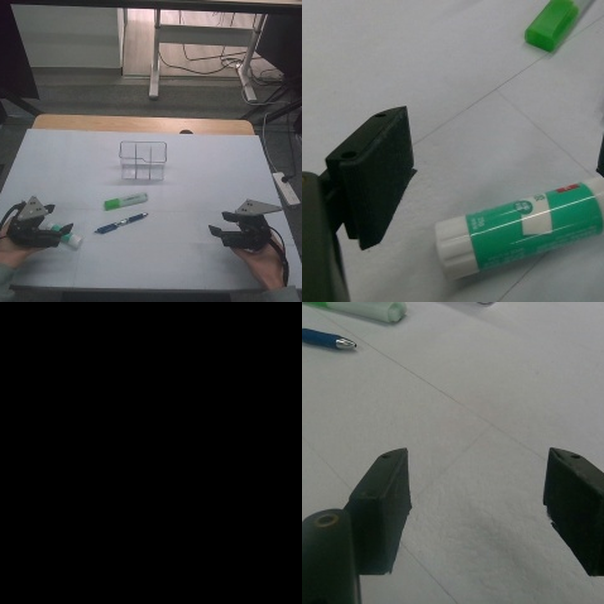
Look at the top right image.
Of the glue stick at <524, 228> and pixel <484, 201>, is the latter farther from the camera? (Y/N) Y
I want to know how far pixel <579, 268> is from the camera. 12.2 centimetres
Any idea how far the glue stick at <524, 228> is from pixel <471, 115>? 8.3 centimetres
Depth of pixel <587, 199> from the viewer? 11.2 centimetres
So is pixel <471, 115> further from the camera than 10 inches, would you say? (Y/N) N
